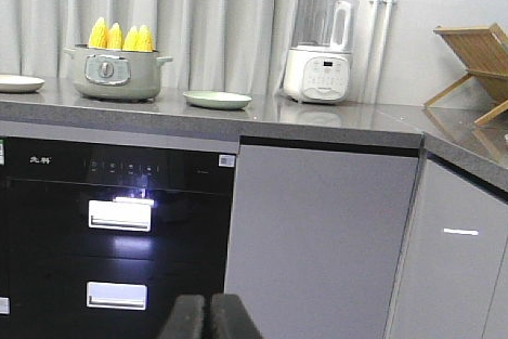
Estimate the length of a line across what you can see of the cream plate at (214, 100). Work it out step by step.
Actual span ≈ 17.8 cm
Opposite edges: (186, 100), (250, 100)
Span in pixels = 250 - 186 = 64 px
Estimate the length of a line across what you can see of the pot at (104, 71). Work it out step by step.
Actual span ≈ 23.5 cm
Opposite edges: (72, 69), (159, 77)
Span in pixels = √((159 - 72)² + (77 - 69)²) = 87 px
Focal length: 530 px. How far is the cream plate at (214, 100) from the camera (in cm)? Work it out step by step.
Distance = focal length · actual span / span in pixels = 530 · 17.8 / 64 = 147.4 cm
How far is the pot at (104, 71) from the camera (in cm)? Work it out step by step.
Distance = focal length · actual span / span in pixels = 530 · 23.5 / 87 = 143.2 cm
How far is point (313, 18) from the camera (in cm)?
178.6
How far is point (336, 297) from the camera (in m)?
1.502
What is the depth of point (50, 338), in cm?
154.3
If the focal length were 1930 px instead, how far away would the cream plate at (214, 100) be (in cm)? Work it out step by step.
Distance = focal length · actual span / span in pixels = 1930 · 17.8 / 64 = 536.8 cm
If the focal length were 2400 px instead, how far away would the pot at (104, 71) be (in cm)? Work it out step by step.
Distance = focal length · actual span / span in pixels = 2400 · 23.5 / 87 = 648.3 cm
